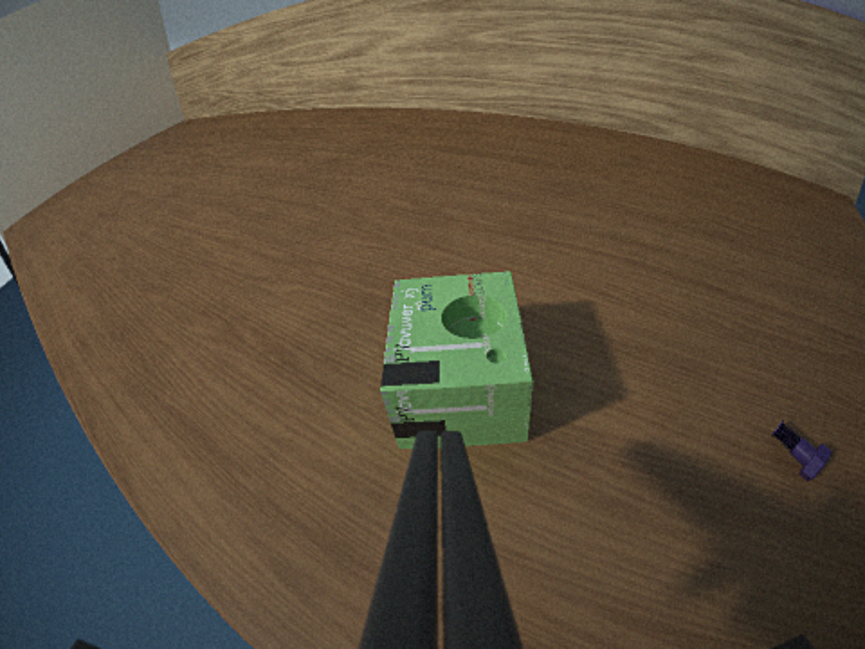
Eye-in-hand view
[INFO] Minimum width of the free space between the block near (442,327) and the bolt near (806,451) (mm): 137
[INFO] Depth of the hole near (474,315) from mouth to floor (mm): 16
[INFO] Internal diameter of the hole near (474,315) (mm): 33
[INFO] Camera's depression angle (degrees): 42
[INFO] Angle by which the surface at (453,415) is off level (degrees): 90
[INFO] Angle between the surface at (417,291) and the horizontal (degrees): 0
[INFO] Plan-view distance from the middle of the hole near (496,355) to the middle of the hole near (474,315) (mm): 30
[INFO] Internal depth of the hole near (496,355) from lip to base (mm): 4
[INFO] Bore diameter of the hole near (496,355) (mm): 9
